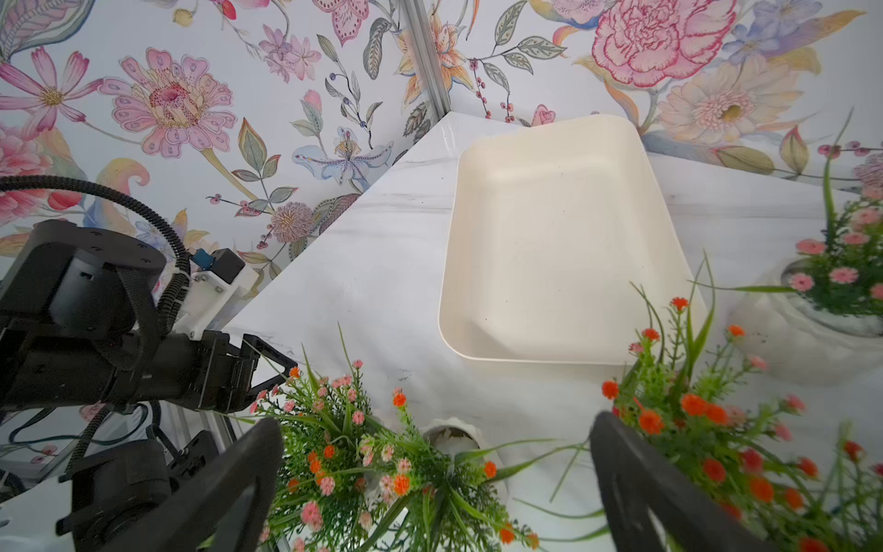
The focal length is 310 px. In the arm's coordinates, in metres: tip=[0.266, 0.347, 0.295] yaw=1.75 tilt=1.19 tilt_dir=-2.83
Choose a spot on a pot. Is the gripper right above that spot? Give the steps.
Pot: at (789, 328)
Spot straight below the gripper: (520, 514)
Error right in the image ≈ 0.250 m
Error up in the image ≈ 0.112 m
Image right, in the arm's axes = (cos(yaw), sin(yaw)) = (cos(1.75), sin(1.75)) = (-0.178, 0.984)
Image up, in the arm's axes = (-sin(yaw), cos(yaw)) = (-0.984, -0.178)
Move = error right × image right + error up × image up = 0.250 × (-0.178, 0.984) + 0.112 × (-0.984, -0.178) = (-0.155, 0.226) m
New position = tip + move = (0.266, 0.347) + (-0.155, 0.226) = (0.111, 0.573) m
Distance to move = √((-0.155)² + 0.226²) = 0.274 m
Lined up (within 0.02 m)? 0.274 ≥ 0.02, so no
